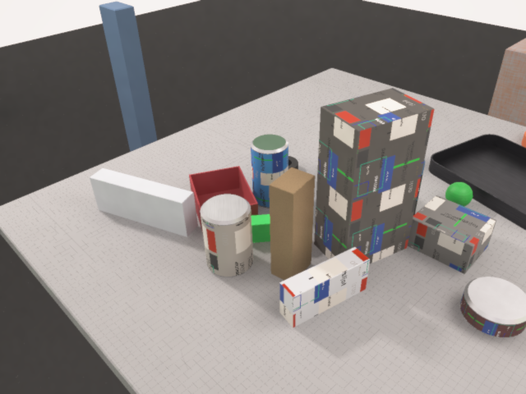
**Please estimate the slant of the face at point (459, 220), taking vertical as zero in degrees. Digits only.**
90

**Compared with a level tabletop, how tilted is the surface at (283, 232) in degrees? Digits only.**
90

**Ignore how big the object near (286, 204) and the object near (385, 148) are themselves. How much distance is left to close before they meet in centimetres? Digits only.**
3.0

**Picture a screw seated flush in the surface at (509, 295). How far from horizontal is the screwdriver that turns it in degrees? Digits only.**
90

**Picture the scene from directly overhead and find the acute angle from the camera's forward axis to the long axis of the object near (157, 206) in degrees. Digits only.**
64

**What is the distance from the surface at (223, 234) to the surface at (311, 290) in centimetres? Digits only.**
14.7

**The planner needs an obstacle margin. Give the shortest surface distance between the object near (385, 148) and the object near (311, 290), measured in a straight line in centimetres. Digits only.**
0.8

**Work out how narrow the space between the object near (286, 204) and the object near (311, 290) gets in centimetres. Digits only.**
3.6

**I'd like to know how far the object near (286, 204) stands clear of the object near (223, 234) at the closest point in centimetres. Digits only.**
3.4

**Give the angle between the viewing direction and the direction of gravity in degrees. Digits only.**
55

